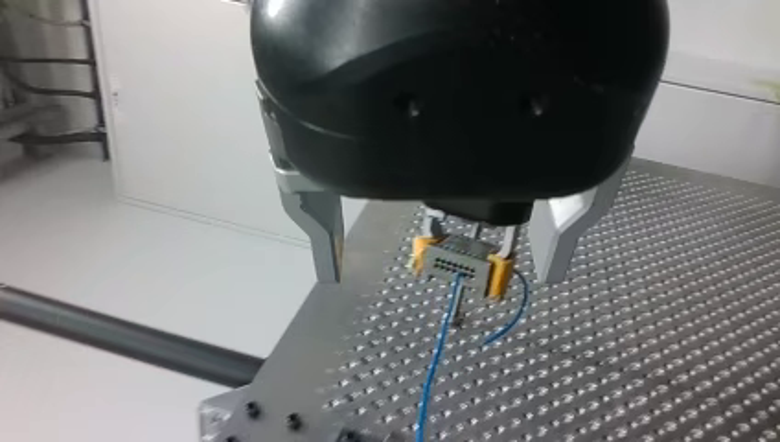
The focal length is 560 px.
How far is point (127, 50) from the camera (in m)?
1.550
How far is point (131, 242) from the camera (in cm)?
167.2
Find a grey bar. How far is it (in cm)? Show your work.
Location: (219, 365)
Edge pixels: (123, 354), (132, 323)
Size in pixels = sqrt((132 - 123)^2 + (354 - 323)^2) = 32 px
True size ≈ 2.7 cm
Depth = focal length * true size / size in pixels = 560 * 2.7 / 32 = 47.2 cm
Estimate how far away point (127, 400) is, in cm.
122.6
